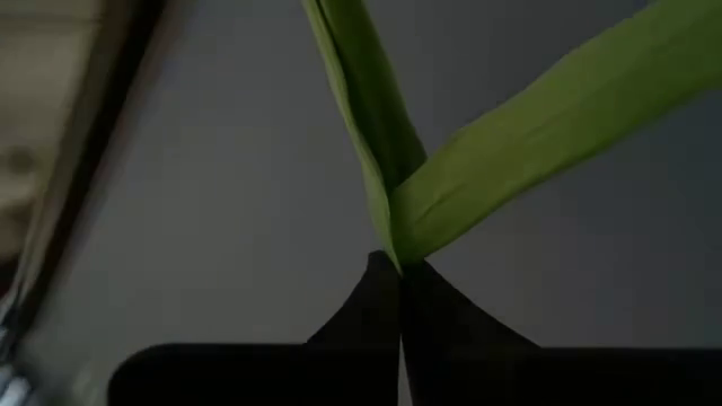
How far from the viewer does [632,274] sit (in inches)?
5.17

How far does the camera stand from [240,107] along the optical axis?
194 millimetres

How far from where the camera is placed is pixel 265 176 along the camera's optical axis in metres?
0.202

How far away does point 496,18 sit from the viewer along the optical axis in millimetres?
125

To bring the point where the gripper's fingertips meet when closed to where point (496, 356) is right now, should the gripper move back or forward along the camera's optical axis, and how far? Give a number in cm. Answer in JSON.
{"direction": "back", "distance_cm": 6.9}

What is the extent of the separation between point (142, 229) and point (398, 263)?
0.263 meters

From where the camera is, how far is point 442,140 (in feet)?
0.488

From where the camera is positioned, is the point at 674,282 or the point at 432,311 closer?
the point at 432,311

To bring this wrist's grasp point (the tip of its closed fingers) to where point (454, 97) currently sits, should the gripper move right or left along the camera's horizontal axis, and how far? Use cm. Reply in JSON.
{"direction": "right", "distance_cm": 2.4}

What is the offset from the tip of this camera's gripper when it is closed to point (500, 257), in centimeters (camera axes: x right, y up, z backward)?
(4.6, -0.4, -4.4)

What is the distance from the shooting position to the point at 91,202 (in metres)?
0.309

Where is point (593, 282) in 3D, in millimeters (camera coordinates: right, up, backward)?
(88, -30, -139)

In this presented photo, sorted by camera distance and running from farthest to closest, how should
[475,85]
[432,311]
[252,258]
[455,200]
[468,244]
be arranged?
[252,258], [468,244], [475,85], [455,200], [432,311]

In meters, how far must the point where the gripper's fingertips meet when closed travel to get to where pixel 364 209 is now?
0.071

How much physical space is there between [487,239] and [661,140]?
67 millimetres

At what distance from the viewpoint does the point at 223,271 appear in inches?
9.86

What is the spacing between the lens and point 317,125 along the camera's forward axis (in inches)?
6.87

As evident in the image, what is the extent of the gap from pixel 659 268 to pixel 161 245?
0.982 feet

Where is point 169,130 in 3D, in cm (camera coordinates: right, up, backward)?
(-12.2, 4.7, -22.8)

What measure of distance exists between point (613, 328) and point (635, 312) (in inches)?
0.42

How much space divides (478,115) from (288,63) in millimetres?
91

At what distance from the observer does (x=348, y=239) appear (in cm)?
18.9

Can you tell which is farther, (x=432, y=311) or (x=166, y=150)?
(x=166, y=150)

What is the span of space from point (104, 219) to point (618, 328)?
363 millimetres

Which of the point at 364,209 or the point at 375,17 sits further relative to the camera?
the point at 364,209

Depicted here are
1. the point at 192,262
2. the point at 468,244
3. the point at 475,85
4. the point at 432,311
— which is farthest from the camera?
the point at 192,262

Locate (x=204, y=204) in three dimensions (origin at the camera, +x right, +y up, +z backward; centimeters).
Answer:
(-10.4, 0.0, -23.6)
